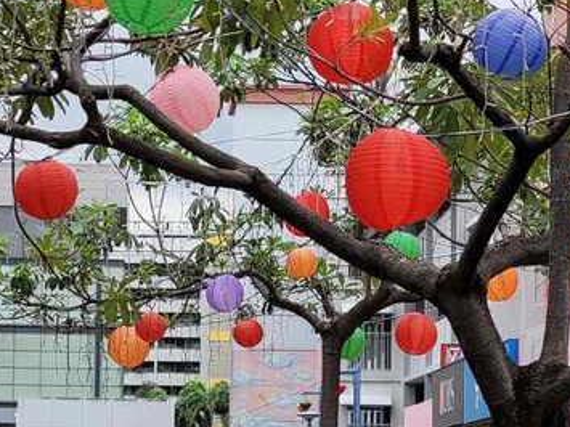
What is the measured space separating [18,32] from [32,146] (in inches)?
581

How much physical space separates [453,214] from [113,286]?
23007 mm

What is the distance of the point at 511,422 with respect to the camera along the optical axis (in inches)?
379

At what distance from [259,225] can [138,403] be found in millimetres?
47677

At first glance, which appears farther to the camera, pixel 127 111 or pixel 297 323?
pixel 297 323

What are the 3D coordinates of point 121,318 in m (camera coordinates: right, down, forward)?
(-1.60, 1.02, 19.19)

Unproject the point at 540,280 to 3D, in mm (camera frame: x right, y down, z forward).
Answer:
(4674, 1221, 36154)

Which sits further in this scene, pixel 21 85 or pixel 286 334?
pixel 286 334

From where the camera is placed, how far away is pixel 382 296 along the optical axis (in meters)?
17.4

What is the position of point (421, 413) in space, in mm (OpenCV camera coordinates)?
(2434, 3564, 35102)

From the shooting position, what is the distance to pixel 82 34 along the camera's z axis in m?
10.9

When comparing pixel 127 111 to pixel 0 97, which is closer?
pixel 0 97

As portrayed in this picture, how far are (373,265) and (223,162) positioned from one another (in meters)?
0.91

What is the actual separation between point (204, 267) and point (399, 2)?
1148cm

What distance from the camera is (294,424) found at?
67.1 meters

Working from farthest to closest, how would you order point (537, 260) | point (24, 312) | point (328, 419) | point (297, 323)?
1. point (297, 323)
2. point (24, 312)
3. point (328, 419)
4. point (537, 260)

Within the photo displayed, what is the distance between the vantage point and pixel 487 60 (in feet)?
32.6

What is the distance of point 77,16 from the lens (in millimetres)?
11393

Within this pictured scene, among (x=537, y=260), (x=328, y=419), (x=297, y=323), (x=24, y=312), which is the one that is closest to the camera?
(x=537, y=260)

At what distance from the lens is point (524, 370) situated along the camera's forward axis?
966 centimetres

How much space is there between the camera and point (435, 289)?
9.87 metres

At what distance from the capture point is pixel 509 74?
1001 cm

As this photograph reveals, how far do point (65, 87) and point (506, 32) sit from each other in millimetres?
2264
